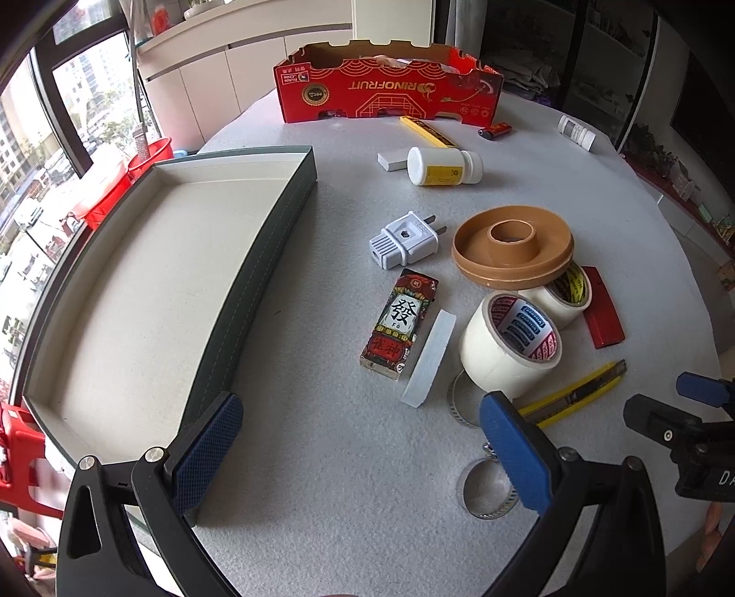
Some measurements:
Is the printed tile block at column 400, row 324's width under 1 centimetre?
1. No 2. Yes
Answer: 1
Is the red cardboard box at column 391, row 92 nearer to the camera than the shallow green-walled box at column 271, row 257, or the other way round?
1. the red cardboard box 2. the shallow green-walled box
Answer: 2
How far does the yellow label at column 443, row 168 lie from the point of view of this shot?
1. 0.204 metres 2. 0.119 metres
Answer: 1
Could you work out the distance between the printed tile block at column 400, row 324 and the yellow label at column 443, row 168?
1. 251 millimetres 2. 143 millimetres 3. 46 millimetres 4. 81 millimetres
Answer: 2
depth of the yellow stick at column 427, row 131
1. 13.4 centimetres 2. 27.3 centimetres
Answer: 2
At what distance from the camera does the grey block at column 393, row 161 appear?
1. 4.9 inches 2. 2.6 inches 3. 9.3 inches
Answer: 3
